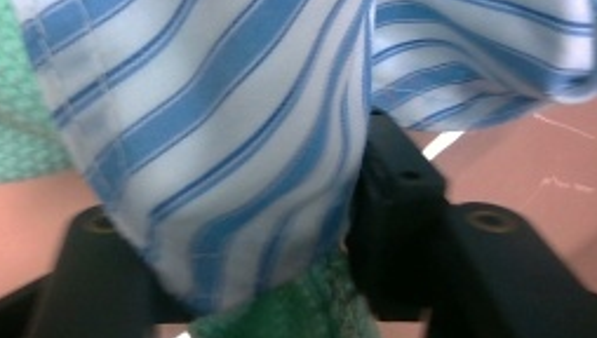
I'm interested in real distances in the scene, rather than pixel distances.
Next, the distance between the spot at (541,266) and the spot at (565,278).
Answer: roughly 0.3 centimetres
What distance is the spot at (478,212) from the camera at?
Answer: roughly 8.0 centimetres
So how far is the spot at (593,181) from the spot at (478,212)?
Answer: roughly 7.0 centimetres
